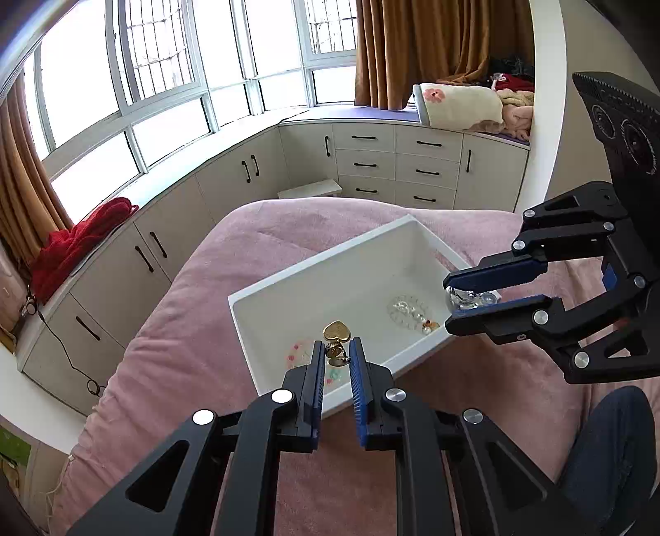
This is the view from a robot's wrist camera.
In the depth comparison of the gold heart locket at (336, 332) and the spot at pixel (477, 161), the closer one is the gold heart locket at (336, 332).
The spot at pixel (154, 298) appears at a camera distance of 83 cm.
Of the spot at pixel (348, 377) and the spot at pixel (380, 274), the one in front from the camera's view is the spot at pixel (348, 377).
